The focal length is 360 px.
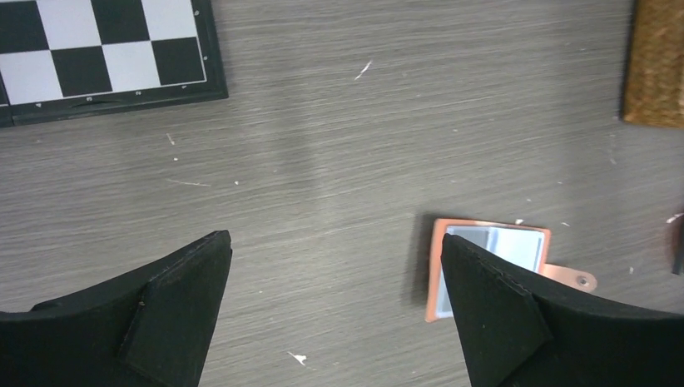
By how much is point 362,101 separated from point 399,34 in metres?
0.075

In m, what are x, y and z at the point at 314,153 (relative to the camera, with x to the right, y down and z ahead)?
(-0.026, -0.038, 0.343)

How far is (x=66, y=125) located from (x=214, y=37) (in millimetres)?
142

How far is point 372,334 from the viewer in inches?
14.99

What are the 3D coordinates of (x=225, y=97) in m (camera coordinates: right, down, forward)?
(-0.098, -0.080, 0.300)

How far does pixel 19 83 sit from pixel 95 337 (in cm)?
30.0

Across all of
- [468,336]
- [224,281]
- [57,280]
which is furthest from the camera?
[57,280]

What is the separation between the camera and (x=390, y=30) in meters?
0.345

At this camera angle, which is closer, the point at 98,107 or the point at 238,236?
the point at 98,107

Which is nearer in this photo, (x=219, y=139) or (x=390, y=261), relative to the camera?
(x=219, y=139)

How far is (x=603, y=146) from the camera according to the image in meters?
0.419

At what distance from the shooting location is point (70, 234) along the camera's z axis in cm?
30.4

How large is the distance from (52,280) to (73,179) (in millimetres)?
90

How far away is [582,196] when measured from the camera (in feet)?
1.380

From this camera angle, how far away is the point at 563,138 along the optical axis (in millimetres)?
405

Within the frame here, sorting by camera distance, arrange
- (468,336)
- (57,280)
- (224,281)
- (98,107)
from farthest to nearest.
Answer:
(57,280) → (98,107) → (224,281) → (468,336)

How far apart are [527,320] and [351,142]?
282 mm

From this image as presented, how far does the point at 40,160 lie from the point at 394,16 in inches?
13.22

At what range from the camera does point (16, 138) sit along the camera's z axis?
0.287 meters

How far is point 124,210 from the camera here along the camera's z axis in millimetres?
311

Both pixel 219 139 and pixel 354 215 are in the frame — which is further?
pixel 354 215

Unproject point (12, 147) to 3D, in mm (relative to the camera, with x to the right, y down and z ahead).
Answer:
(-267, -37, 287)

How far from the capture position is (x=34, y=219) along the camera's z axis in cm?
29.6
